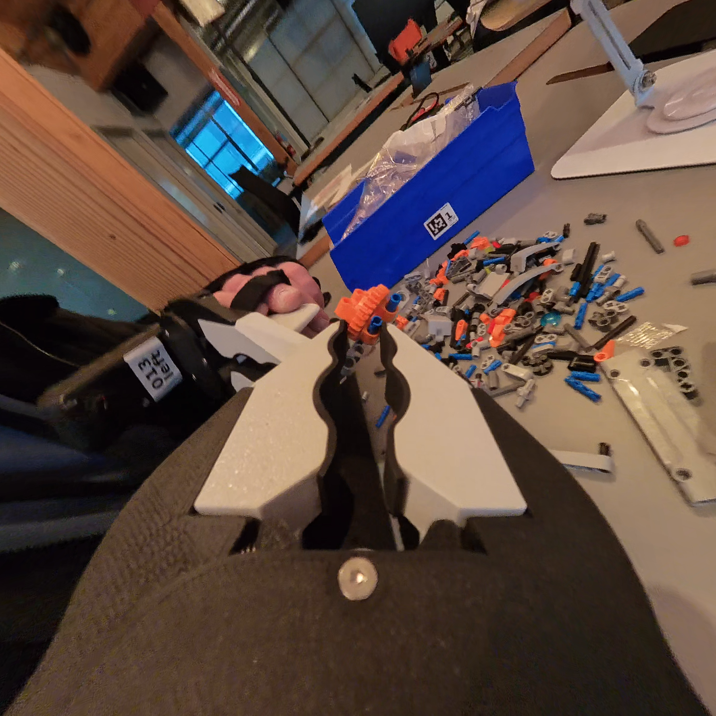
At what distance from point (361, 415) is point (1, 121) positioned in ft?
2.532

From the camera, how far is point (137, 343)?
0.235 meters

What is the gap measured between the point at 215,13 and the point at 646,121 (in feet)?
9.633

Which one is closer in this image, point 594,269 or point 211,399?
point 594,269

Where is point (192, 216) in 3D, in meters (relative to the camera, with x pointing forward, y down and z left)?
(4.352, -1.903, 2.211)

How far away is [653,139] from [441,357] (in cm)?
28.5

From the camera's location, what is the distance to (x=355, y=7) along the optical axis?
455.2cm

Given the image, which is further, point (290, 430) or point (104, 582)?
point (290, 430)

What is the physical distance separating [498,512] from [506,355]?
221 mm

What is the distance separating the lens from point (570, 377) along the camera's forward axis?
0.711 ft

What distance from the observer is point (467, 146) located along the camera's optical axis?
1.231 feet

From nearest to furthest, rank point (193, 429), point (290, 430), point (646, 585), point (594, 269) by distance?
point (290, 430)
point (646, 585)
point (594, 269)
point (193, 429)

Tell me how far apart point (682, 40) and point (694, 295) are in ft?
1.328

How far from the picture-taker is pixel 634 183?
288 millimetres

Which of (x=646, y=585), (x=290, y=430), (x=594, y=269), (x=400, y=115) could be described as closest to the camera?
(x=290, y=430)

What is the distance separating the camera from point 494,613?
0.046 meters

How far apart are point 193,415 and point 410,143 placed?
466 millimetres

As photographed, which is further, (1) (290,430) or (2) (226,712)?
(1) (290,430)

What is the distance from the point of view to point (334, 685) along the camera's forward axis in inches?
1.58

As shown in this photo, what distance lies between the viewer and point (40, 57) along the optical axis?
11.043 feet

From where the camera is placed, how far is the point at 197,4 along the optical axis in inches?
79.91

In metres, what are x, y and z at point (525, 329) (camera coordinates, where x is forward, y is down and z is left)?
(0.257, -0.023, -0.135)

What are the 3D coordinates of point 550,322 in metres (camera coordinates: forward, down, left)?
(0.257, -0.029, -0.154)
